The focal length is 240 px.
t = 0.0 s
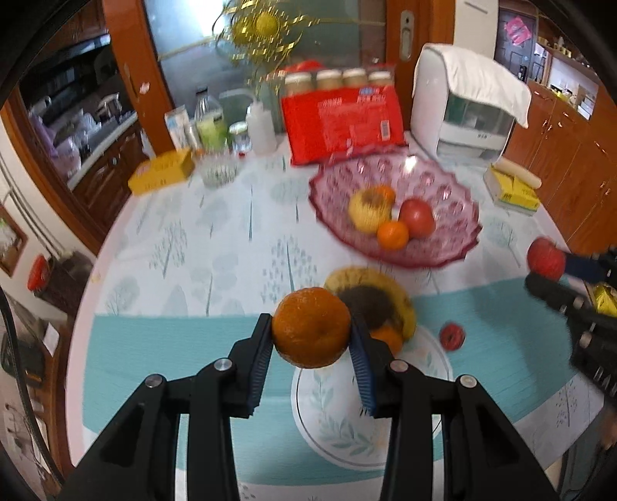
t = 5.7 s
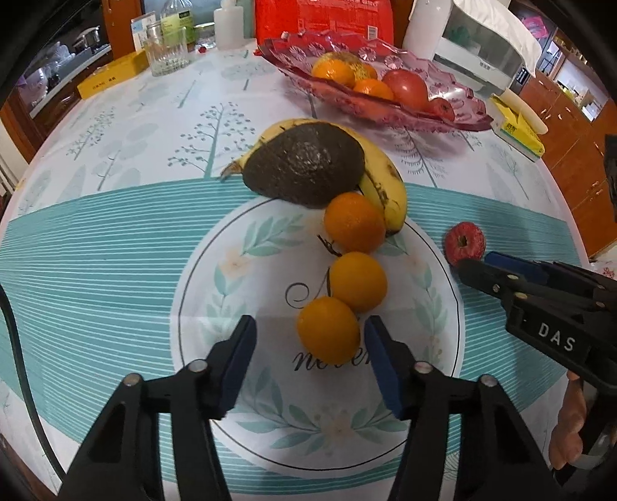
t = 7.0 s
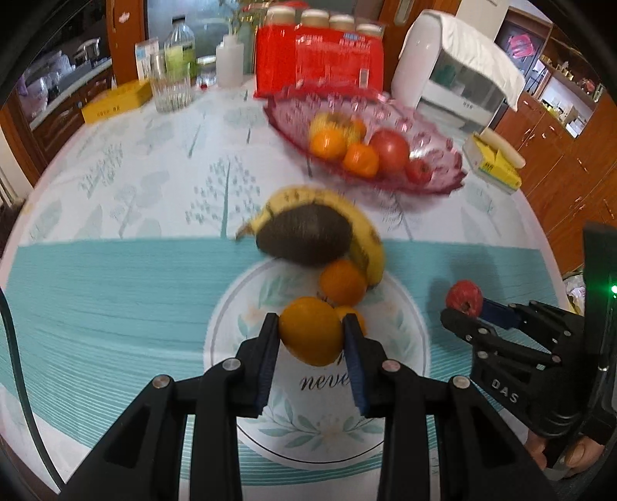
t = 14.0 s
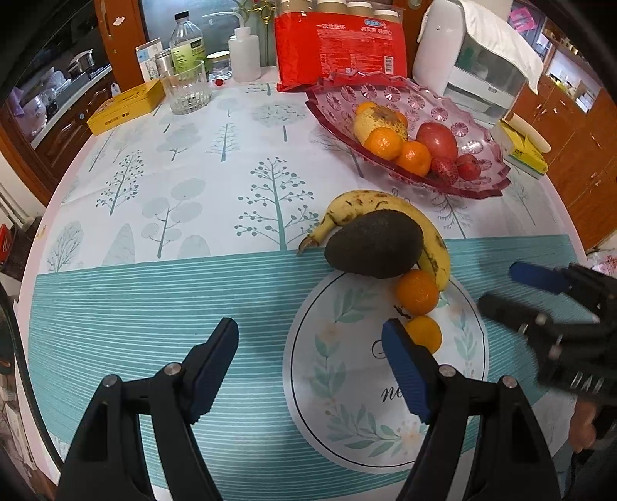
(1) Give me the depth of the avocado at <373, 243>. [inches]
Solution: 6.8 in.
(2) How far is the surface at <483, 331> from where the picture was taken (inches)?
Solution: 7.4 in.
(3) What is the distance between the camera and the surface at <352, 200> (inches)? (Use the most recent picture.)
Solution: 8.3 in.
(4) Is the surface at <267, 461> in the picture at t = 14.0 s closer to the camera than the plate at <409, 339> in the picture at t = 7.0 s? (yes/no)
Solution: Yes.
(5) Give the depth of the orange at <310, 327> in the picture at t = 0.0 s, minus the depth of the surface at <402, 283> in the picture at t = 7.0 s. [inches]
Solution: -5.1 in.
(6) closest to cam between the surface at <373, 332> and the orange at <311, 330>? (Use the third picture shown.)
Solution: The orange at <311, 330>.
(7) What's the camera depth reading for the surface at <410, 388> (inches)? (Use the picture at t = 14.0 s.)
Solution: 3.0 in.
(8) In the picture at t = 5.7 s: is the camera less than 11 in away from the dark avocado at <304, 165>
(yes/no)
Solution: Yes.
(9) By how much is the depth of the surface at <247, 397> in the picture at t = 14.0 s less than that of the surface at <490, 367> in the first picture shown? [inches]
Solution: 2.9 in.
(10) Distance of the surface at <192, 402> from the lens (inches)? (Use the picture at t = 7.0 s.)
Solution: 2.5 in.
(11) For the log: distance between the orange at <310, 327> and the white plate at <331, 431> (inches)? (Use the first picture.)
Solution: 8.2 in.
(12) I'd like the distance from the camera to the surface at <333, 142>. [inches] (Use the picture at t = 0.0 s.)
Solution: 17.7 in.
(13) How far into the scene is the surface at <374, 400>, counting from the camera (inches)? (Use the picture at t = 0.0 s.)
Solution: 2.6 in.
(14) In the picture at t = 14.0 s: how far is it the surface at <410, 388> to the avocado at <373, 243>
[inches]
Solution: 4.5 in.
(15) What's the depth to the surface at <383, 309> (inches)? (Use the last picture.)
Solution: 7.7 in.
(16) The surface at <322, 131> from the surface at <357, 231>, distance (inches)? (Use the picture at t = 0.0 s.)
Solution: 9.4 in.
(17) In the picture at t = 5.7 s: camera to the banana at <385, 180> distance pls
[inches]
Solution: 6.1 in.
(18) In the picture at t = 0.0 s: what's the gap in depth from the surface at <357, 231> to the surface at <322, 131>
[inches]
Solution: 3.1 in.
